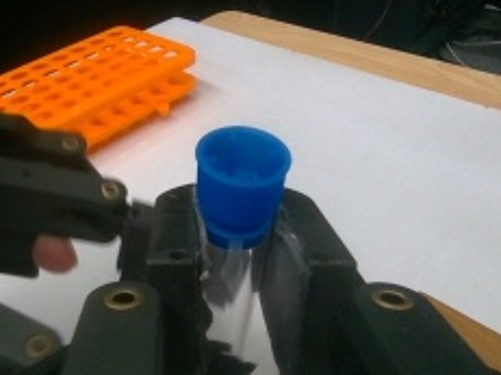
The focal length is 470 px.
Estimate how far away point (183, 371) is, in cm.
8.4
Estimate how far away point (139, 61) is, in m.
0.428
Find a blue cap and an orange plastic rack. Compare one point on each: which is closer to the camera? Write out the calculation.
Blue cap: at (243, 157), depth ≈ 7.2 cm
Orange plastic rack: at (109, 81), depth ≈ 40.6 cm
Compare the depths: 7.2 < 40.6
Closer to the camera: blue cap
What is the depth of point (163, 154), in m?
0.395
